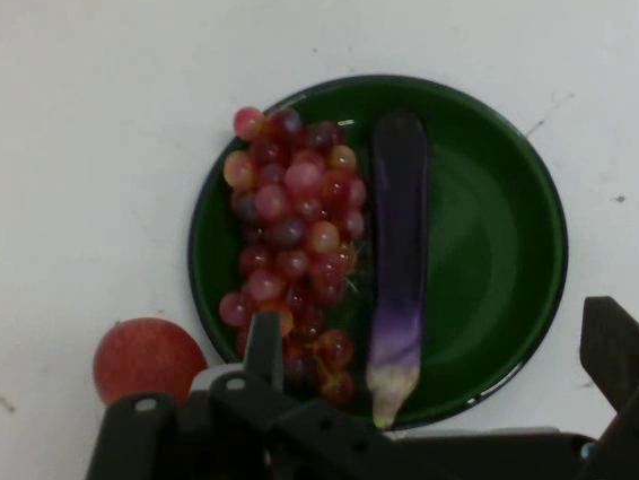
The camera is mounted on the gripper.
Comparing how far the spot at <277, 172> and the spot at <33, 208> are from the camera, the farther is the spot at <33, 208>.
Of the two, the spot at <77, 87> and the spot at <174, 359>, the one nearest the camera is the spot at <174, 359>.
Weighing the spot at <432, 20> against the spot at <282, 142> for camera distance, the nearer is the spot at <282, 142>.
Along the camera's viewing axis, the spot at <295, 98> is 43.7 cm out.
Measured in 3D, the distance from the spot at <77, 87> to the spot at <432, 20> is 25.6 cm.
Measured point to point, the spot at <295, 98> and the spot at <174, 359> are 18.1 cm apart.
